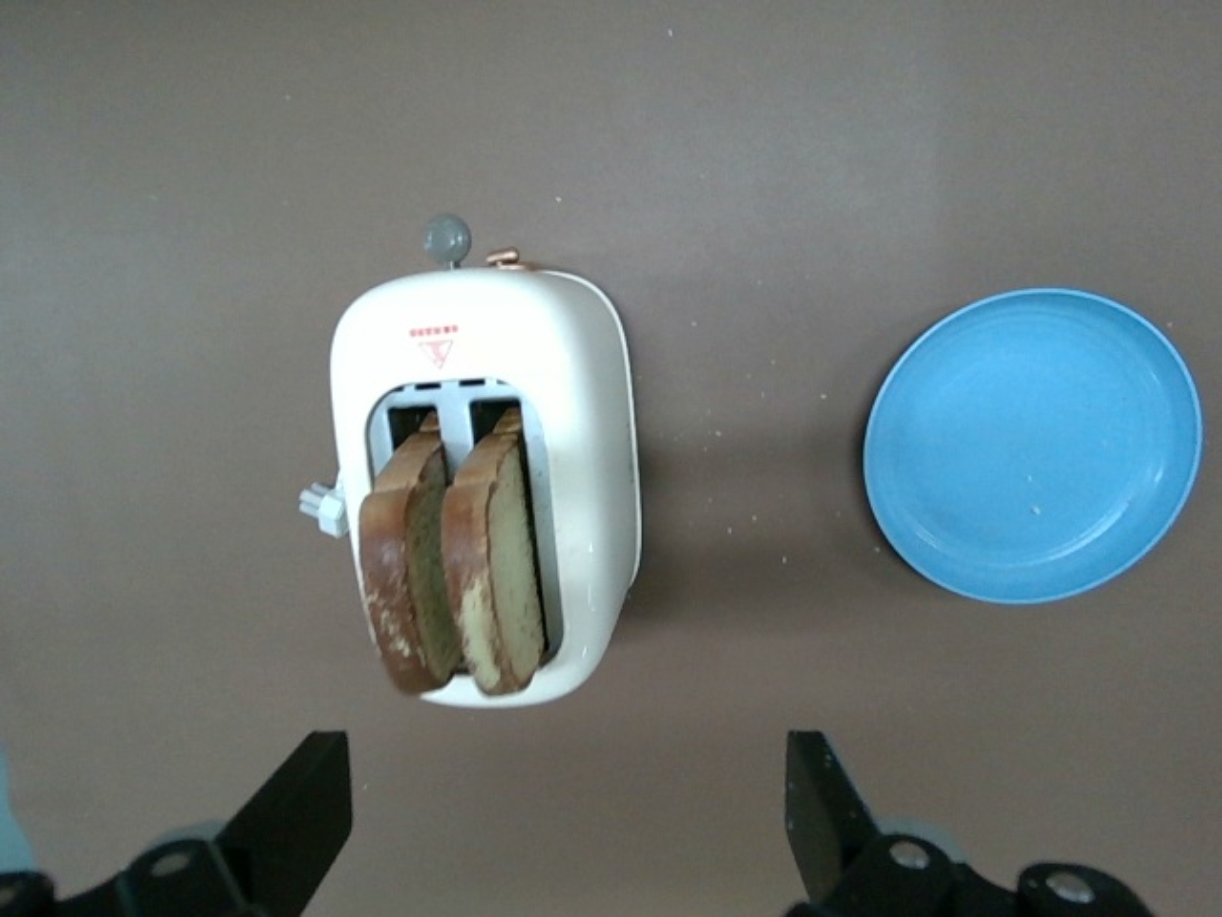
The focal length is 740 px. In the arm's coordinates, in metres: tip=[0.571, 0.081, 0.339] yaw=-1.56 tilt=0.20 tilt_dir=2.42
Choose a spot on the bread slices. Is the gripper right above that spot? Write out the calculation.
Bread slices: pixel (455, 558)
Spot straight below the gripper: (672, 435)
Gap right in the picture ≈ -0.071 m
Gap up in the picture ≈ -0.003 m
Picture right, in the arm's axes = (cos(yaw), sin(yaw)) = (cos(-1.56), sin(-1.56)) = (0.011, -1.000)
Picture up, in the arm's axes = (-sin(yaw), cos(yaw)) = (1.000, 0.011)
Move = gap right × picture right + gap up × picture up = -0.071 × (0.011, -1.000) + (-0.003) × (1.000, 0.011) = (-0.004, 0.071) m
Target = tip + move = (0.571, 0.081) + (-0.004, 0.071) = (0.567, 0.152) m
Distance to move = √((-0.004)² + 0.071²) = 0.071 m
Lined up (within 0.02 m)? 0.071 ≥ 0.02, so no
